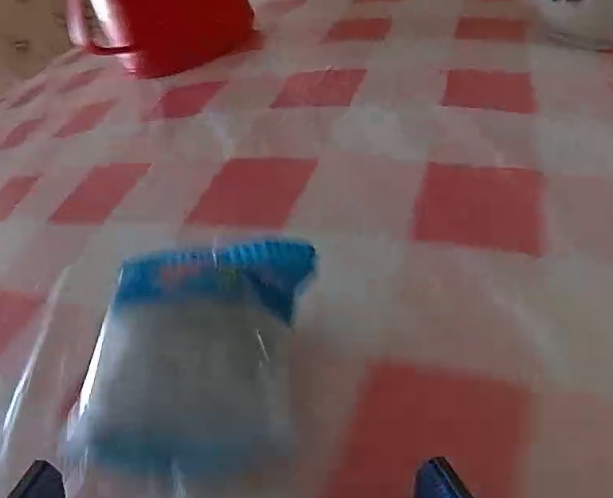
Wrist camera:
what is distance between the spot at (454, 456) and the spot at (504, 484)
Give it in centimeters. About 1.7 centimeters.
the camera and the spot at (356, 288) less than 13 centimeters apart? No.
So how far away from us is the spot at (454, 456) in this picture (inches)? About 4.9 inches.
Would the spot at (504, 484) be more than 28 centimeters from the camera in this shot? No.
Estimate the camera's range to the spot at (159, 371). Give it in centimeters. About 13.2 centimeters.
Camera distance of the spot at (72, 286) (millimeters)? About 222 millimeters.
